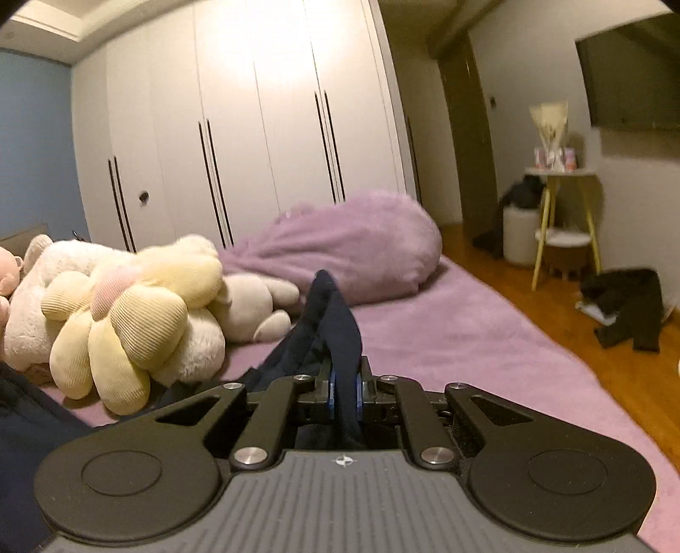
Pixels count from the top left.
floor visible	1
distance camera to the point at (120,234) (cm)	207
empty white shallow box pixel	no empty white shallow box in view
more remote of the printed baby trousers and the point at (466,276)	not visible
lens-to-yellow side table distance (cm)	166
